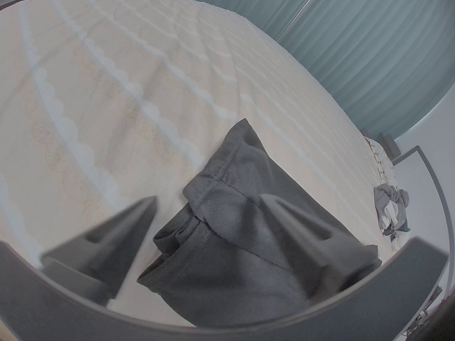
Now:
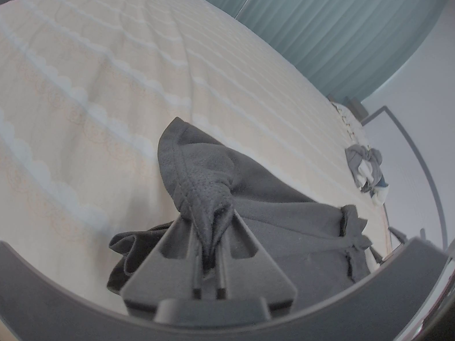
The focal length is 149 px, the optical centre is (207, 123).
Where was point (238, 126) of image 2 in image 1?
[278, 148]
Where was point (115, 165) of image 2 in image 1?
[161, 164]
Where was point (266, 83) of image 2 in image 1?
[306, 109]
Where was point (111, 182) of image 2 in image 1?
[154, 179]
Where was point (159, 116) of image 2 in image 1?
[207, 125]
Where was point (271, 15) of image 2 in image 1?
[312, 41]
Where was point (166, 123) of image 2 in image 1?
[213, 132]
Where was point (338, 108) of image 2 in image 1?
[371, 144]
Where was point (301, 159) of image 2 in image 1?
[333, 191]
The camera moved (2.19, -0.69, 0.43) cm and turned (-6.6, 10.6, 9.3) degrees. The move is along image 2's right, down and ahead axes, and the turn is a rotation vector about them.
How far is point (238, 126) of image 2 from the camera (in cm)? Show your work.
In image 1: (278, 148)
Lens distortion: too large to triangulate
Depth by eye ≈ 22.6 cm
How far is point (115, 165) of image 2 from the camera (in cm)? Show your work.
In image 1: (161, 164)
Lens distortion: too large to triangulate
Depth by eye ≈ 11.4 cm
